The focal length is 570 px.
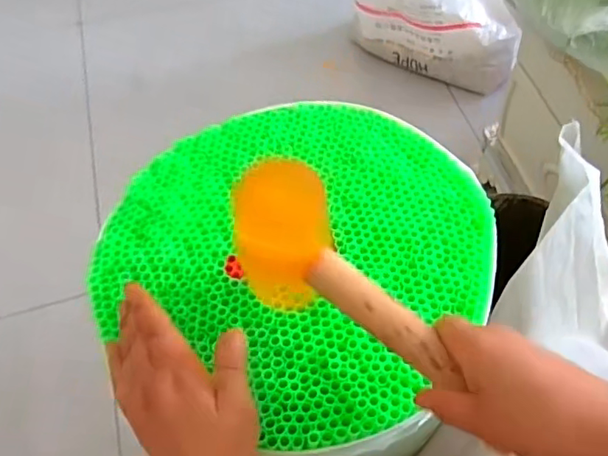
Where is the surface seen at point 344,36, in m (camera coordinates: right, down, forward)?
(0.111, -0.494, 1.502)

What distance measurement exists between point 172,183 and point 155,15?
7.091 feet

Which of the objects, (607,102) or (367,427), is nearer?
(367,427)

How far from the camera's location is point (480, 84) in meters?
1.311

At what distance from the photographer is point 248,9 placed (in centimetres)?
260.3

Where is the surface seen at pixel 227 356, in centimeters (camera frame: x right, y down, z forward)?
(-4.9, 8.7, 40.0)

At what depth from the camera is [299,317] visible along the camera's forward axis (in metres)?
0.467

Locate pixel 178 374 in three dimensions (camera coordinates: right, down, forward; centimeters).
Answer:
(-8.1, 9.9, 40.5)

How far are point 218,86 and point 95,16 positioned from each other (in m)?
0.527

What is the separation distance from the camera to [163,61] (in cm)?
258.8

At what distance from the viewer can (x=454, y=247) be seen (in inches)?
19.09

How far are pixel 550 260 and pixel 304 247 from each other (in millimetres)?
295

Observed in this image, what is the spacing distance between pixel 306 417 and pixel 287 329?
0.072m

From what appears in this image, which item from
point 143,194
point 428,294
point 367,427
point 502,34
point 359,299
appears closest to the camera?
point 359,299

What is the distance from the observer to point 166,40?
2.569 meters

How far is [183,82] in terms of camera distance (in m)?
2.635

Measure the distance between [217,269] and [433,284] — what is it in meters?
0.184

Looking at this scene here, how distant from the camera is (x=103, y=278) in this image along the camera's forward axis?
1.740 feet

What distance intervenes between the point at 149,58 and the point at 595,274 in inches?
94.18

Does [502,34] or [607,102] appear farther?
[502,34]

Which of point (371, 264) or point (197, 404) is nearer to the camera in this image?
point (197, 404)

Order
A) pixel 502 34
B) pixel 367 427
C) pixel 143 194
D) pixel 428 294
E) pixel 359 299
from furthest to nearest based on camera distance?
pixel 502 34
pixel 143 194
pixel 428 294
pixel 367 427
pixel 359 299

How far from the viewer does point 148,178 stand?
0.589 meters
